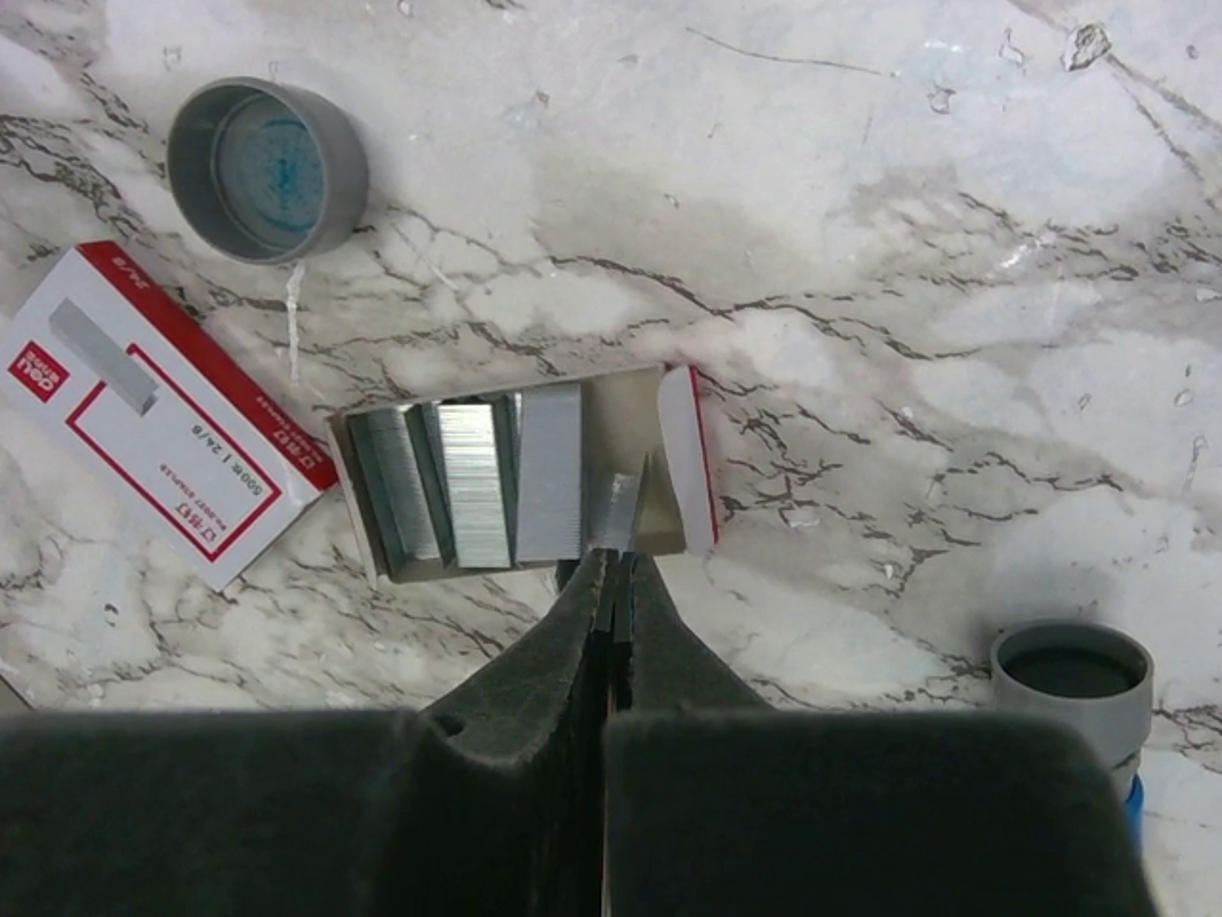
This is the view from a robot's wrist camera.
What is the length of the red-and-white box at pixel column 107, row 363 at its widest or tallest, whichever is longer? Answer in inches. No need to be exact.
3
